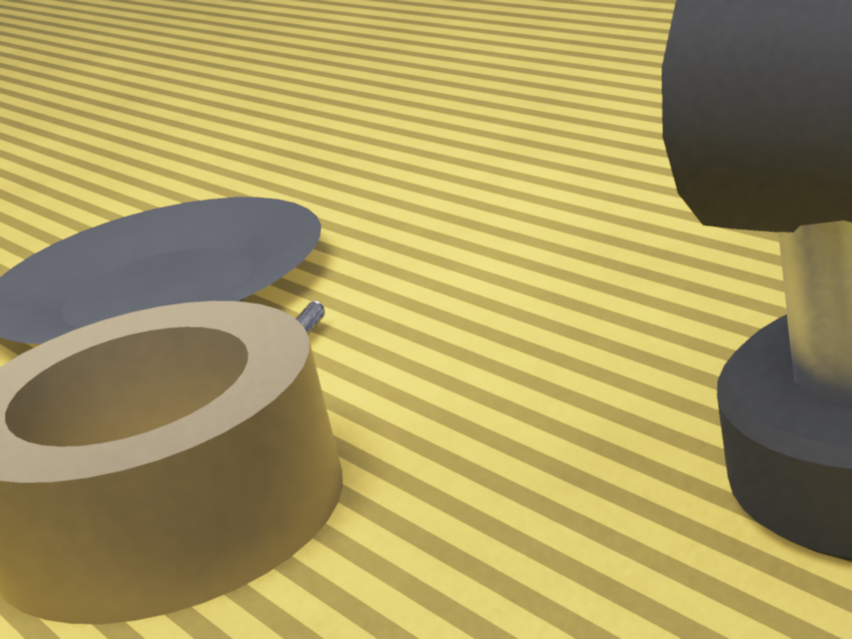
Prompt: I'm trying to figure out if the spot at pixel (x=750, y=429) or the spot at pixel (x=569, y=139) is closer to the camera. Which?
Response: the spot at pixel (x=750, y=429)

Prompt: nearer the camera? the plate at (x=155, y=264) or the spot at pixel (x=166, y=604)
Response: the spot at pixel (x=166, y=604)

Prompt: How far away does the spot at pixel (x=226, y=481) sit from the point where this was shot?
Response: about 432 millimeters

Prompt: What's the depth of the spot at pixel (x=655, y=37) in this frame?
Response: about 883 millimeters

